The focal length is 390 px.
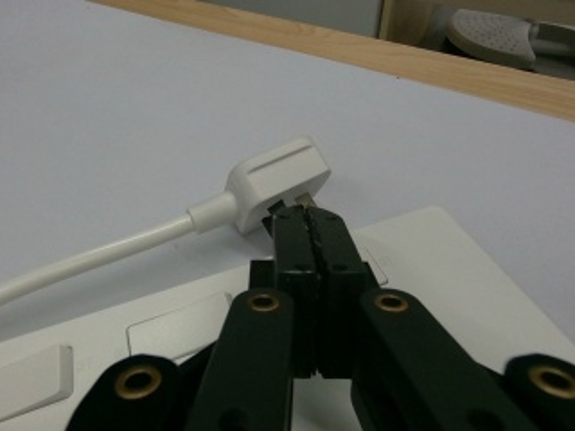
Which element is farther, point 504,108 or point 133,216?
point 504,108

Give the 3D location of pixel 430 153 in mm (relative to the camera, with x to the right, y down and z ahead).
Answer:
(70, -31, 195)

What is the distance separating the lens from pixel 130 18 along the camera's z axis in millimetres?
324

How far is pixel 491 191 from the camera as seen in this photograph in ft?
0.58

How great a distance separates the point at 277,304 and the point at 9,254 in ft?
0.47

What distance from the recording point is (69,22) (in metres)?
0.32

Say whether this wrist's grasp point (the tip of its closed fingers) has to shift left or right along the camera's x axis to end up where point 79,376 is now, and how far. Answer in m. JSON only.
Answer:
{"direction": "left", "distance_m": 0.055}

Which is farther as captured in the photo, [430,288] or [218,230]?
[218,230]

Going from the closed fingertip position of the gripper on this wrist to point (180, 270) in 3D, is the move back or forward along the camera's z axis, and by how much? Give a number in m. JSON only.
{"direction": "forward", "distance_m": 0.034}

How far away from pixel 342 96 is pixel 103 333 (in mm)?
184

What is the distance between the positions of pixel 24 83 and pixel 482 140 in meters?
0.28

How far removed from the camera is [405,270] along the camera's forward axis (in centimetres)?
11.7

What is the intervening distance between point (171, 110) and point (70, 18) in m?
0.19

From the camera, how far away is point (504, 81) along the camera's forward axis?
285mm

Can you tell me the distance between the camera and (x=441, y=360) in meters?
0.05

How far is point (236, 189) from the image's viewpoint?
13.6cm

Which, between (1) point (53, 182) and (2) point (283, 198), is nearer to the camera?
(2) point (283, 198)

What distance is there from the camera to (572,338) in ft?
0.42

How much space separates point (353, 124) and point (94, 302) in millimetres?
152

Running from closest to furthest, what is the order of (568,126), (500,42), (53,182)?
(53,182) → (568,126) → (500,42)

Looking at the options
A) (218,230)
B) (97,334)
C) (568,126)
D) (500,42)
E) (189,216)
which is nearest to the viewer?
(97,334)

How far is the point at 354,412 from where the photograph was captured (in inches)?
3.32

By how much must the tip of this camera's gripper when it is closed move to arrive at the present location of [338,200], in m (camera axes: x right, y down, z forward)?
(0.018, -0.013, 0.060)

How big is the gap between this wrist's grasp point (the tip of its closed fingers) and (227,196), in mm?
39

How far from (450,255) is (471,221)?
52 millimetres

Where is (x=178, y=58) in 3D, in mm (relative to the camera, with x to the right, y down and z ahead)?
(-77, -111, 272)

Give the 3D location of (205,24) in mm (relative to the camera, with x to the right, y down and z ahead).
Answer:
(-77, -180, 363)
